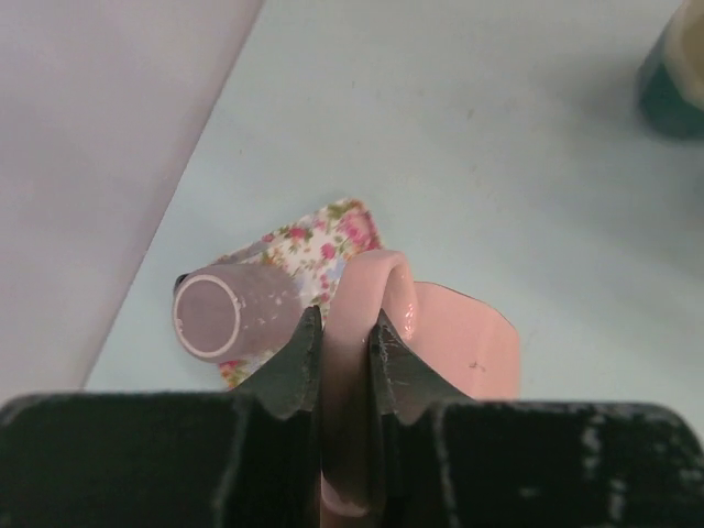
Can you tell me whether the spot at pixel <259, 129> or the pink mug at pixel <463, 347> is closer to the camera?
the pink mug at pixel <463, 347>
What is the depth value of the mauve cylinder at pixel <226, 314>? Answer in m. Roughly is fine.
~0.35 m
Compute the norm of the vector from the pink mug at pixel <463, 347> to the floral cloth at pixel <314, 249>. Answer in m. Roughly is fine.
~0.26 m
